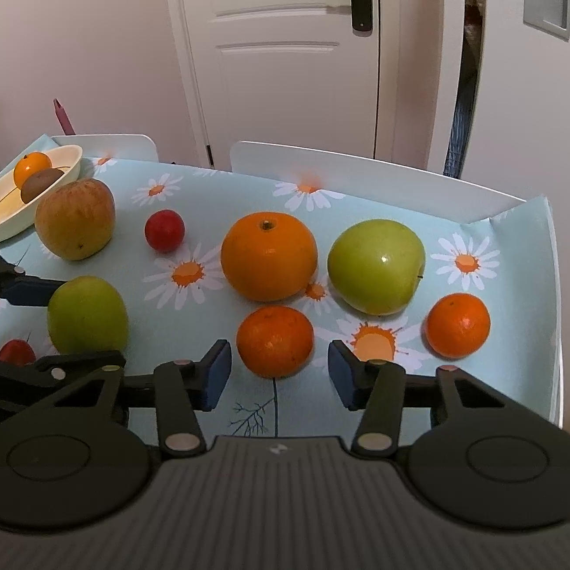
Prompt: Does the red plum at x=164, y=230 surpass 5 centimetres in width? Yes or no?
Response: no

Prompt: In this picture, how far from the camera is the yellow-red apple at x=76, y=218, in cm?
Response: 21 centimetres.

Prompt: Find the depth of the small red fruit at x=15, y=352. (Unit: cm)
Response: It's 16 centimetres away.

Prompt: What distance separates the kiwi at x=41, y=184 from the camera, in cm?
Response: Estimated at 30 centimetres.

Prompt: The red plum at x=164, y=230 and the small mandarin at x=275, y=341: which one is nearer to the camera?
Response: That would be the small mandarin.

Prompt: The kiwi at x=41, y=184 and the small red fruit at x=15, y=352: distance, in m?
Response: Around 0.23 metres, point to point.

